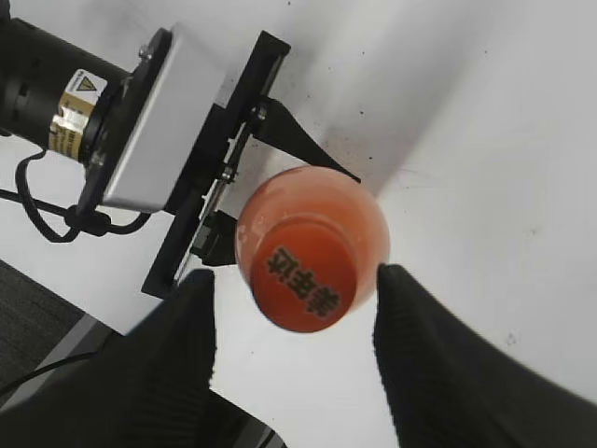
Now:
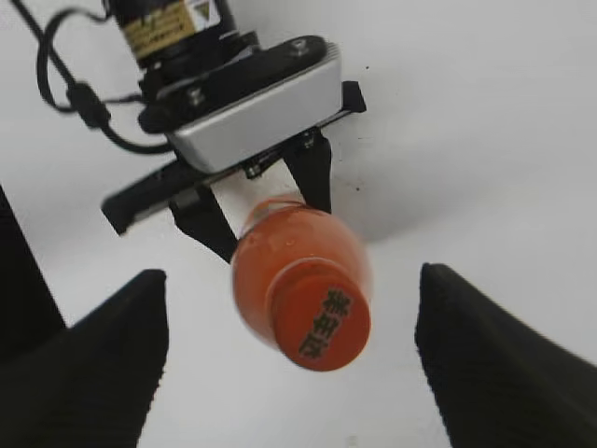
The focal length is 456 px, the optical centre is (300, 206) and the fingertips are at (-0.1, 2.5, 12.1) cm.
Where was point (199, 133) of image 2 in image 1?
[117, 187]
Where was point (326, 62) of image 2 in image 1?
[174, 43]
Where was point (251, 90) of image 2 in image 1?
[136, 118]
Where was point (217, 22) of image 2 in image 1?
[105, 84]
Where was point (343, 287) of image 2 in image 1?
[310, 231]
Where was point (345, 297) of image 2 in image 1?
[311, 241]
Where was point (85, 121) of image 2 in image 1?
[92, 233]
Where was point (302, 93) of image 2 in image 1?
[176, 83]
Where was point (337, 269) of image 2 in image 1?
[305, 217]
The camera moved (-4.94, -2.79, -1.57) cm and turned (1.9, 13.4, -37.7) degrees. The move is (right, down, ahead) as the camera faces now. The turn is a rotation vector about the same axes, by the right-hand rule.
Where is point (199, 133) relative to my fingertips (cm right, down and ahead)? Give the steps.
Same point in image 1: (117, 187)
Lens distortion: small
Corrected for the turn = (117, 187) rotated by (-1.9, -13.4, 37.7) degrees = (41, 43)
Parallax in x = 41 - 199 = -158 px
Pixels from centre = 41 - 300 = -259 px
Depth = (focal length · move right - pixels from centre · move ahead) / parallax = (456 · (-4.94) - (-259) · (-1.57)) / (-158) = (-2252.64 - 406.63) / (-158) = -2659.27 / (-158) = 16.8 cm
Right of the camera = (x - centre x) · depth / focal length = (199 - 300) · 16.8 / 456 = -3.7 cm
Down from the camera = (y - centre y) · depth / focal length = (133 - 206) · 16.8 / 456 = -2.7 cm
Offset = (right, down, depth) - fingertips = (-3.7, -2.7, 16.8) - (-0.1, 2.5, 12.1) = (-3.6, -5.2, 4.7) cm
Is that point where the fingertips would close? no
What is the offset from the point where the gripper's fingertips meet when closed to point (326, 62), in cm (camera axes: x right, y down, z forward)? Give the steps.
Same point in image 1: (174, 43)
Lens distortion: small
Corrected for the turn = (174, 43) rotated by (-1.9, -13.4, 37.7) degrees = (194, -30)
Parallax in x = 194 - 326 = -132 px
Pixels from centre = 194 - 300 = -106 px
Depth = (focal length · move right - pixels from centre · move ahead) / parallax = (456 · (-4.94) - (-106) · (-1.57)) / (-132) = (-2252.64 - 166.42) / (-132) = -2419.06 / (-132) = 18.3 cm
Right of the camera = (x - centre x) · depth / focal length = (326 - 300) · 18.3 / 456 = 1.0 cm
Down from the camera = (y - centre y) · depth / focal length = (62 - 206) · 18.3 / 456 = -5.8 cm
Offset = (right, down, depth) - fingertips = (1.0, -5.8, 18.3) - (-0.1, 2.5, 12.1) = (1.1, -8.3, 6.2) cm
Is that point where the fingertips would close? no
